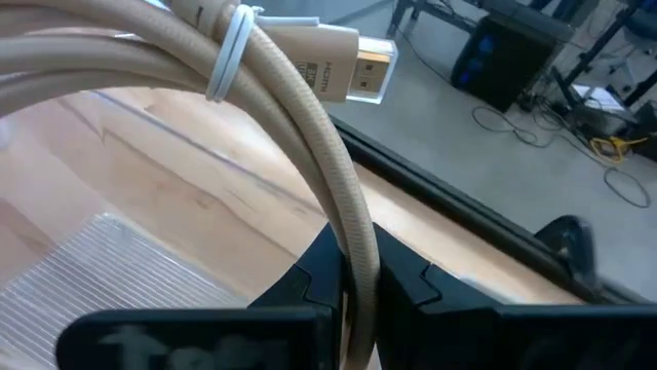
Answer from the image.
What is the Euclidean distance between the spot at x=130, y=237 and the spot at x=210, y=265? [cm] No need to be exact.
Approx. 6 cm

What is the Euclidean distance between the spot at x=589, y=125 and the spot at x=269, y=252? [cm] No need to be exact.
Approx. 326 cm

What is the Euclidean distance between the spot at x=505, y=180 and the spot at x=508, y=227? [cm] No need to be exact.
Approx. 180 cm

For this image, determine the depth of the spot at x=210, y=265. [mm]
Approx. 245 mm

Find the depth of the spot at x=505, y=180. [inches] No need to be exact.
Approx. 76 in

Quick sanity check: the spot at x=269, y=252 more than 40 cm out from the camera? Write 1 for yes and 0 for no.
0

